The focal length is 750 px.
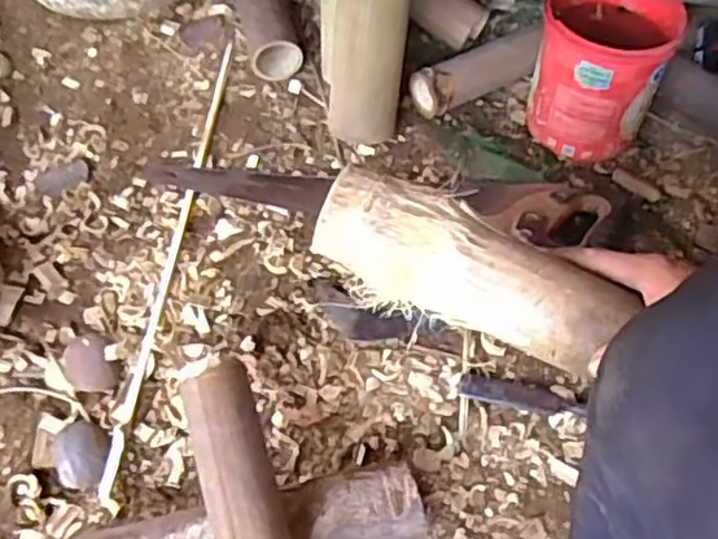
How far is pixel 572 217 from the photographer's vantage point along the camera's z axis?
0.776m

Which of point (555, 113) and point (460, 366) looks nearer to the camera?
point (460, 366)

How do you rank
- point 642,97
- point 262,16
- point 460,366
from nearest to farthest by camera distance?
1. point 460,366
2. point 642,97
3. point 262,16

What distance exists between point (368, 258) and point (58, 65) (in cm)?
58.7

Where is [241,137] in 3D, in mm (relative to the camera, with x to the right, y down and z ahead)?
(-131, -148, 859)

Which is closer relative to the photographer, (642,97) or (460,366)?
(460,366)

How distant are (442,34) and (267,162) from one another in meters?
0.272

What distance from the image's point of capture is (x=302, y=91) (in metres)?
0.904

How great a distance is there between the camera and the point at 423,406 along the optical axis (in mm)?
692

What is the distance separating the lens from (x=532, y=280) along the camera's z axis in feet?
1.623

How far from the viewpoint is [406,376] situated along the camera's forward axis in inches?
27.80

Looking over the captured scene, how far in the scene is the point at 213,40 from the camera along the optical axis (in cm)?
92.3

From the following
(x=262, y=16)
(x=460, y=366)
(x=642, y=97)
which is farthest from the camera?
(x=262, y=16)

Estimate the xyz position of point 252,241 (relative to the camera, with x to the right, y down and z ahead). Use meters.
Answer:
(-0.110, -0.029, 0.790)

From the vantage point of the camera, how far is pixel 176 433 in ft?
2.218

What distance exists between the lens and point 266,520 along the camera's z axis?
0.542 m

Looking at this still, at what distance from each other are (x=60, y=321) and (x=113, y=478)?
0.578 feet

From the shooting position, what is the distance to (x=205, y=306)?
2.445 feet

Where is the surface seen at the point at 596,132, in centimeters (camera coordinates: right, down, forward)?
(26.1, -14.9, 81.3)

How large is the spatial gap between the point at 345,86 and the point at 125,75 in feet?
0.949

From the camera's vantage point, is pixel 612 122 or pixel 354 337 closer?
pixel 354 337

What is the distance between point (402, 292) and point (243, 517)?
0.197 m

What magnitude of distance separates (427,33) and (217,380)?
1.762ft
